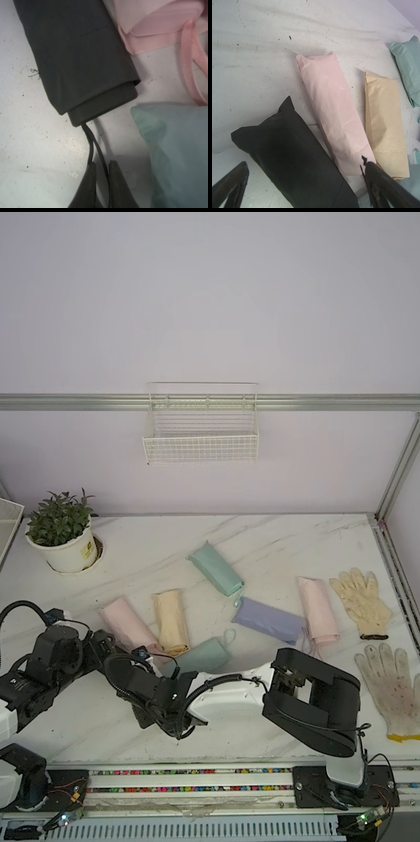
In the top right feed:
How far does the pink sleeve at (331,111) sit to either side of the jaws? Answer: Just about 3.2 cm right.
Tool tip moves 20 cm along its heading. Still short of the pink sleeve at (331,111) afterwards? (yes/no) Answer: no
